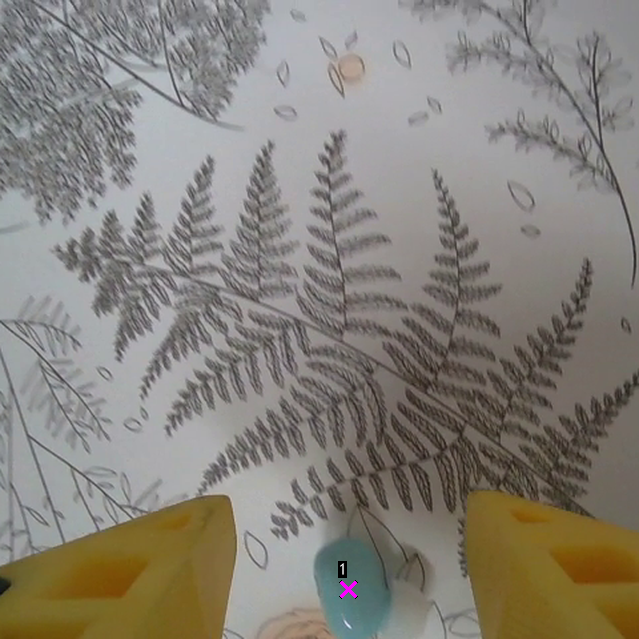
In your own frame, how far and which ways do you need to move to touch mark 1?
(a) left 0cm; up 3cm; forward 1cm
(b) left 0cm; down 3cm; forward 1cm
b
